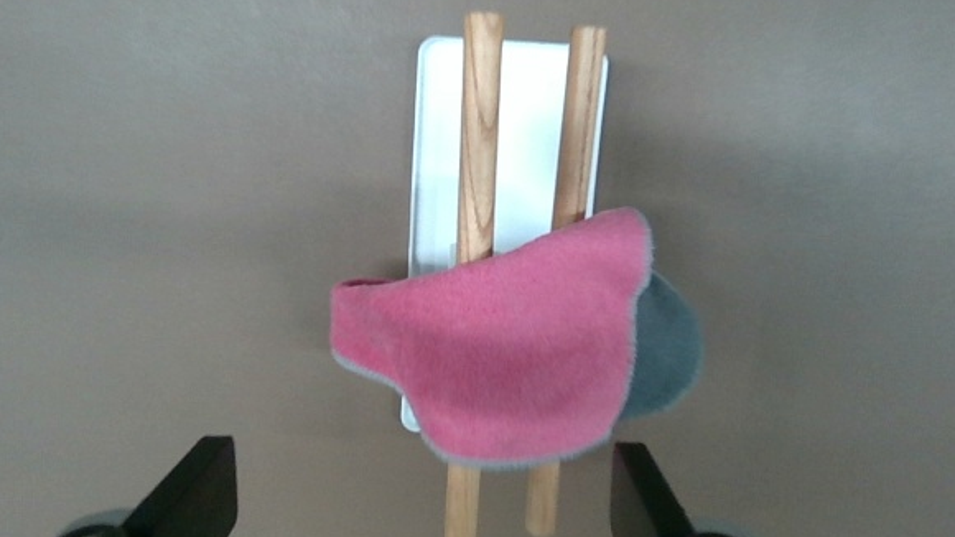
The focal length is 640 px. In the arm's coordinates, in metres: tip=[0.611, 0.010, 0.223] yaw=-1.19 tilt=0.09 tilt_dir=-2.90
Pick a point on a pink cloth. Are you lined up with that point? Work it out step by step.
Pink cloth: at (511, 348)
Spot straight below the gripper: (443, 352)
Gap right in the image ≈ 0.026 m
Gap up in the image ≈ 0.001 m
Image right, in the arm's axes = (cos(yaw), sin(yaw)) = (cos(-1.19), sin(-1.19)) = (0.372, -0.928)
Image up, in the arm's axes = (-sin(yaw), cos(yaw)) = (0.928, 0.372)
Move = gap right · image right + gap up · image up = 0.026 · (0.372, -0.928) + 0.001 · (0.928, 0.372) = (0.011, -0.024) m
New position = tip + move = (0.611, 0.010) + (0.011, -0.024) = (0.622, -0.014) m
Length of the move = √(0.011² + (-0.024)²) = 0.026 m
Lined up (within 0.02 m)? 0.026 ≥ 0.02, so no
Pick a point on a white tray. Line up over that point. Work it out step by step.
White tray: at (532, 65)
Spot straight below the gripper: (443, 352)
Gap right in the image ≈ 0.047 m
Gap up in the image ≈ 0.120 m
Image right, in the arm's axes = (cos(yaw), sin(yaw)) = (cos(-1.19), sin(-1.19)) = (0.372, -0.928)
Image up, in the arm's axes = (-sin(yaw), cos(yaw)) = (0.928, 0.372)
Move = gap right · image right + gap up · image up = 0.047 · (0.372, -0.928) + 0.120 · (0.928, 0.372) = (0.129, 0.001) m
New position = tip + move = (0.611, 0.010) + (0.129, 0.001) = (0.740, 0.011) m
Length of the move = √(0.129² + 0.001²) = 0.129 m
Lined up before moving (within 0.02 m)? 0.129 ≥ 0.02, so no
